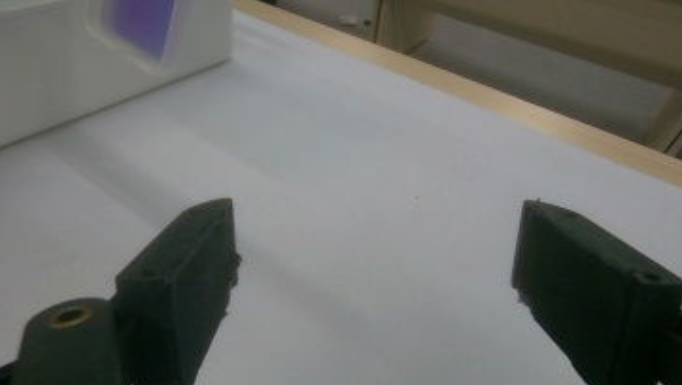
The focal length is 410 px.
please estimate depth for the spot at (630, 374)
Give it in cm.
Somewhere near 6.9 centimeters.
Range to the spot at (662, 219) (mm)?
It's 317 millimeters away.
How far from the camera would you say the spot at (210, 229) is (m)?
0.082 meters.
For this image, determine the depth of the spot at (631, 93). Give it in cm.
About 204.4 centimeters from the camera.
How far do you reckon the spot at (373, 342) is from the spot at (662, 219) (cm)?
It's about 25.7 centimeters.
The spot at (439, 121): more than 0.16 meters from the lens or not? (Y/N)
Y
